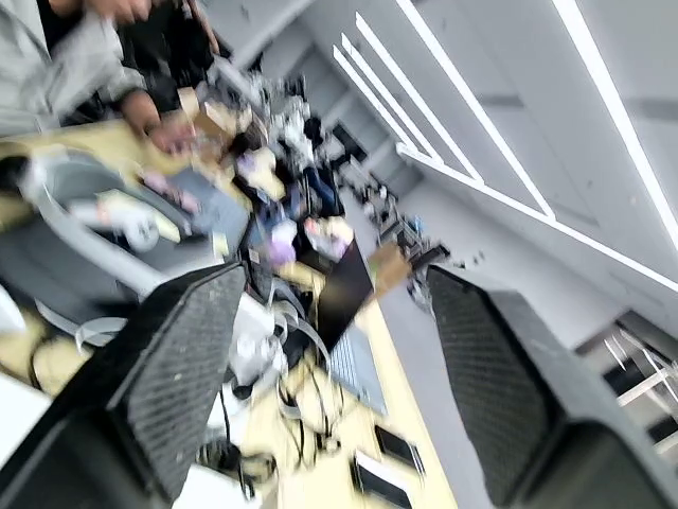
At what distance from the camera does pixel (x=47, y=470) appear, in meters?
Roughly 0.041 m.
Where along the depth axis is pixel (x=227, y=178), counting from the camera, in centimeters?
Somewhere near 119.5 cm.
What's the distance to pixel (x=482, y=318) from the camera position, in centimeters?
About 6.9 cm.
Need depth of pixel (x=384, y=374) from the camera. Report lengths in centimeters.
Depth: 101.4 cm.
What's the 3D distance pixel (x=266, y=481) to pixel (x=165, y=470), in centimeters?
Straight line: 47.8 cm.
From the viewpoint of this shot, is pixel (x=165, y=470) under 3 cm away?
No.
